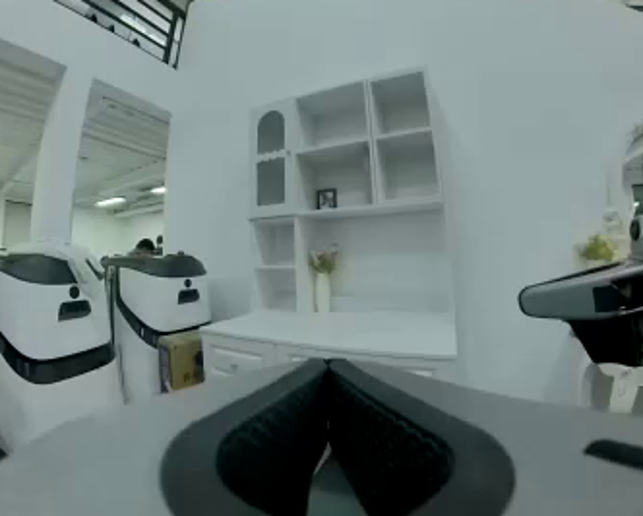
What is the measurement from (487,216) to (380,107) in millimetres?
772

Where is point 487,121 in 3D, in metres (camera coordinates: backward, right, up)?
(-1.260, 0.849, 0.676)

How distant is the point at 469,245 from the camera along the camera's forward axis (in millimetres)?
1328

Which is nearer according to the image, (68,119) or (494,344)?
(494,344)

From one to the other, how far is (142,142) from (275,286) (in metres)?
3.017

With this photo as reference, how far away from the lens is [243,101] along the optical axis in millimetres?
1901

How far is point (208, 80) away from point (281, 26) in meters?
0.767

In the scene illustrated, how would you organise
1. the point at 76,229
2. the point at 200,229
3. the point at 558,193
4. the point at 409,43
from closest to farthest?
the point at 558,193 → the point at 409,43 → the point at 200,229 → the point at 76,229

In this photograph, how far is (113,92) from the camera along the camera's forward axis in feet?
5.872

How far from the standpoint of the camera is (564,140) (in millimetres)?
1102

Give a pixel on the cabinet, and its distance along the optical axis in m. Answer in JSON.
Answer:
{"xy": [283, 354], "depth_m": 1.041}

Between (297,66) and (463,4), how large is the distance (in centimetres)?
114.5

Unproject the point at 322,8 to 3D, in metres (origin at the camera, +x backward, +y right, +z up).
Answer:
(-1.625, 0.004, 1.754)

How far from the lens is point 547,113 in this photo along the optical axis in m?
1.127

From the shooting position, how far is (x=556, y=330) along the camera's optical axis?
1164 millimetres

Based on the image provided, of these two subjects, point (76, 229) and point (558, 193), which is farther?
point (76, 229)

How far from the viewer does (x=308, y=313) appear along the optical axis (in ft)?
4.939

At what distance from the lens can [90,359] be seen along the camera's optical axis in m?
1.076
